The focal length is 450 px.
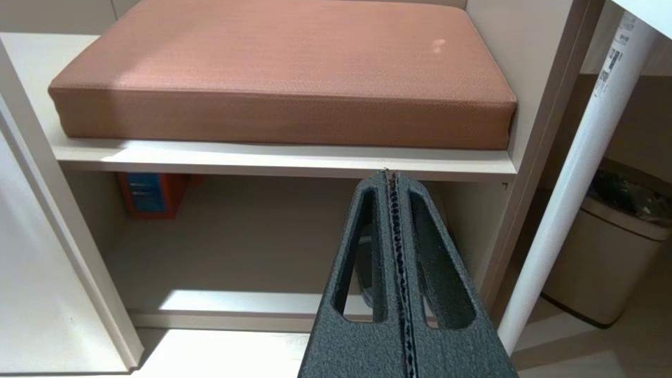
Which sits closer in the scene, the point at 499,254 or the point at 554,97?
the point at 554,97

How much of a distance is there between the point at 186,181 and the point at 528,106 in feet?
2.819

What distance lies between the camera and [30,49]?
3.312 feet

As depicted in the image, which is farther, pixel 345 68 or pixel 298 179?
pixel 298 179

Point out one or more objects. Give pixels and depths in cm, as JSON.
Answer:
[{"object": "bin", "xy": [602, 265], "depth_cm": 87.9}]

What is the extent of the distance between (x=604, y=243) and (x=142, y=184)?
0.987 metres

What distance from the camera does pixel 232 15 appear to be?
2.967 feet

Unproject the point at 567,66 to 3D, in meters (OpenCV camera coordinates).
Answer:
(0.288, -0.152, 0.562)

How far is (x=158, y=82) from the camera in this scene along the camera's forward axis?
0.678m

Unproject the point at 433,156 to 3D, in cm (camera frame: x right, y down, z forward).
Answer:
(15.1, -4.9, 70.0)

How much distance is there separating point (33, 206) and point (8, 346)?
361mm

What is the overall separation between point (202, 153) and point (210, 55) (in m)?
0.169

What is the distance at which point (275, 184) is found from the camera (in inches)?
47.98

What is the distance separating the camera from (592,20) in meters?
0.528

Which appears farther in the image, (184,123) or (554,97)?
(184,123)

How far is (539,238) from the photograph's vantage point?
65.1 centimetres

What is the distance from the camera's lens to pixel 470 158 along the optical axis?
0.697 metres

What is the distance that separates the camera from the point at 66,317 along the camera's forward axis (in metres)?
0.749
